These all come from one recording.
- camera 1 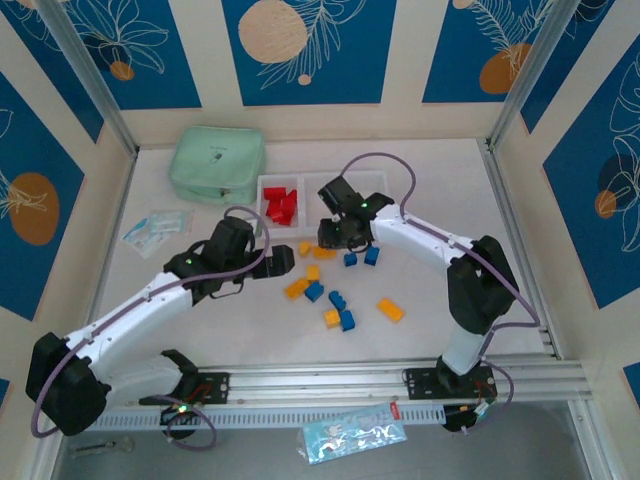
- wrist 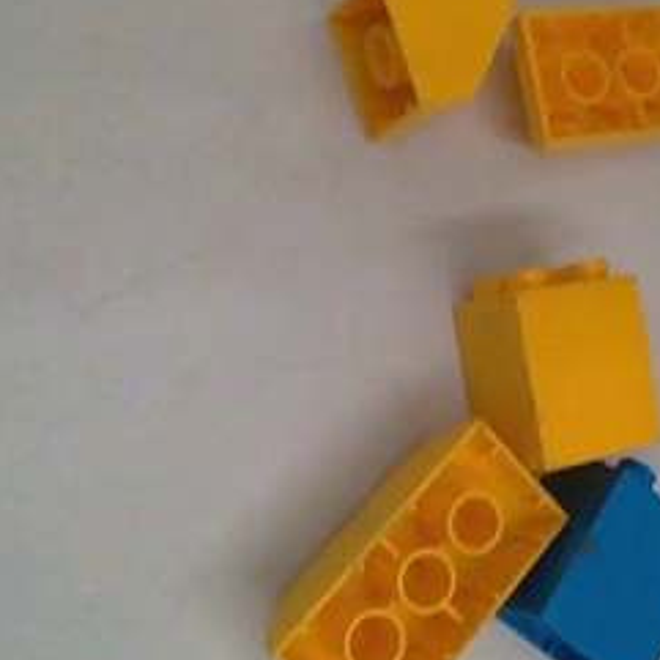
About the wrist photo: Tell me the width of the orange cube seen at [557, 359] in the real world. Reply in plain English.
4.3 cm or so.
